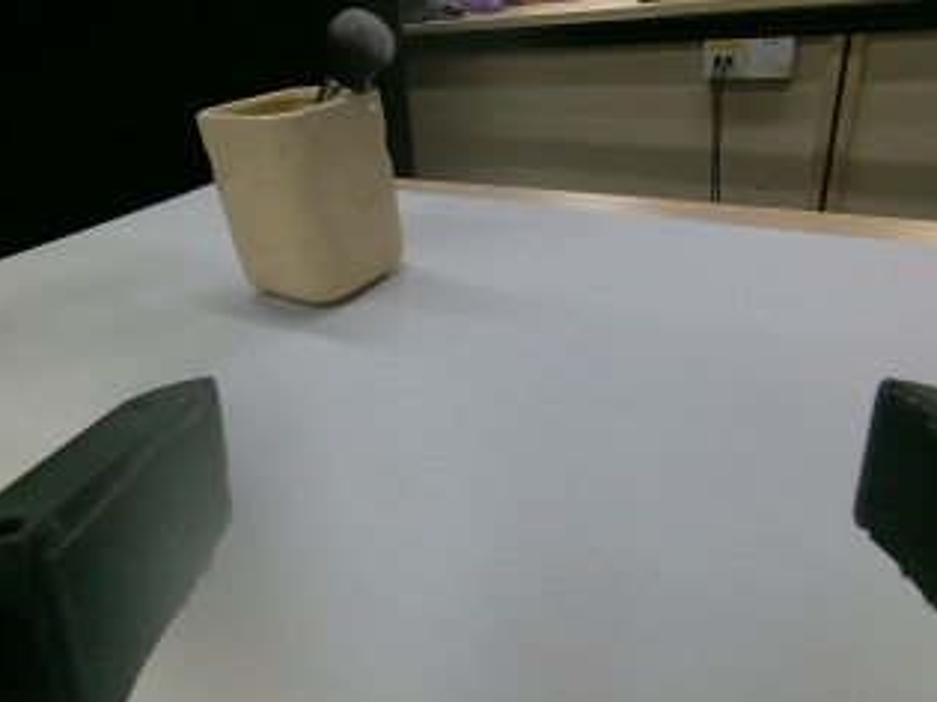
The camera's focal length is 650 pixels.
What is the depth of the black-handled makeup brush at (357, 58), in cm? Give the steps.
Real span: about 2.9 cm
Opposite edges: (330, 54), (385, 64)
Span in pixels = sqrt((385 - 330)^2 + (64 - 54)^2) = 56 px
Distance = focal length * real span / span in pixels = 650 * 2.9 / 56 = 33.7 cm
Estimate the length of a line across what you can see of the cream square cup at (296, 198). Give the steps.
Real span: about 9.6 cm
Opposite edges: (225, 211), (392, 181)
Span in pixels = sqrt((392 - 225)^2 + (211 - 181)^2) = 170 px
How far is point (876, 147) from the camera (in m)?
1.28
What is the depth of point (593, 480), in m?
0.23
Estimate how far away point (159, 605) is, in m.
0.07
